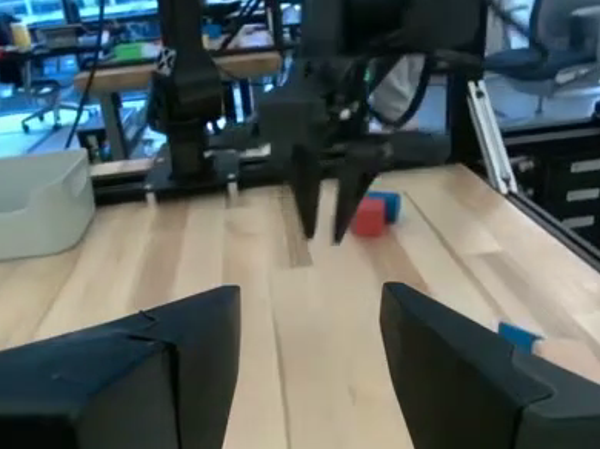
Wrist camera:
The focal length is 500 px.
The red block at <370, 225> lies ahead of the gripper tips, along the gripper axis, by 0.39 meters.
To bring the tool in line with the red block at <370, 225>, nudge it right.
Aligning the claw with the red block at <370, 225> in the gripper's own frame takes 0.10 meters to the right and 0.13 meters down.
